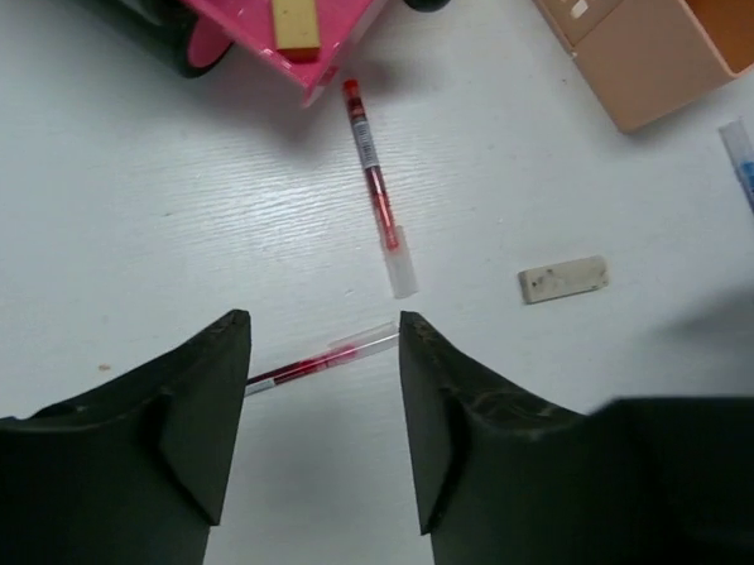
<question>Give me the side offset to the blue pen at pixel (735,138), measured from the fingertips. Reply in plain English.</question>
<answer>Just about 279 millimetres right.</answer>
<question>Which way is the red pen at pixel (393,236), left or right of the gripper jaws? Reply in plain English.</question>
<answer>For the red pen at pixel (393,236), it's right.</answer>
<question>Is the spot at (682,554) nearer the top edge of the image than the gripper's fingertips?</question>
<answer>No.</answer>
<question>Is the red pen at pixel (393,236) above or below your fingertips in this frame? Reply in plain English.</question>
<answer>The red pen at pixel (393,236) appears above the fingertips in the frame.</answer>
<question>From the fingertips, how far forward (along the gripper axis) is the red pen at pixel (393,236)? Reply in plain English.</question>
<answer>About 133 millimetres.</answer>
